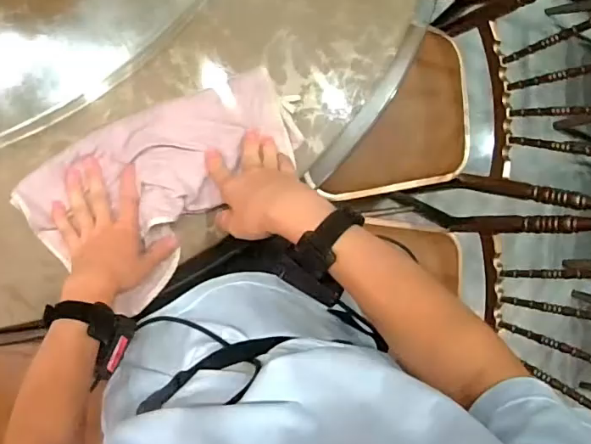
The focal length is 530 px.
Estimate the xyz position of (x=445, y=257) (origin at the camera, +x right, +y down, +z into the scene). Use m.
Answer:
(0.315, 0.070, 1.053)

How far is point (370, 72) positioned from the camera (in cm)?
63.7

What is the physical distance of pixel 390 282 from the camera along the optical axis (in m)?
0.410

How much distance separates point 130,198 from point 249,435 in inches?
12.50

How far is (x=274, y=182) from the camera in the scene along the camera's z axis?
476 mm

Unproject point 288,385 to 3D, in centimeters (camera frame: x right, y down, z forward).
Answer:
(-0.1, 11.4, 36.1)

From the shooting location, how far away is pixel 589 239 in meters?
1.843

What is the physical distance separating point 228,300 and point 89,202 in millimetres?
191

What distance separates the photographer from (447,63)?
101.3cm

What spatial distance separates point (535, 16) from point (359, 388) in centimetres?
174.2

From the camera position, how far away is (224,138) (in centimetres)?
57.1

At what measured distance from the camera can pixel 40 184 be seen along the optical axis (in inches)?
20.52

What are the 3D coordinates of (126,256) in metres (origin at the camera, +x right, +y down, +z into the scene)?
(-0.169, 0.034, 0.505)

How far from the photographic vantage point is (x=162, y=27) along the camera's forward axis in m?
0.563

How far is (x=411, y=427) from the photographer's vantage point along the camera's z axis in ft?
0.992
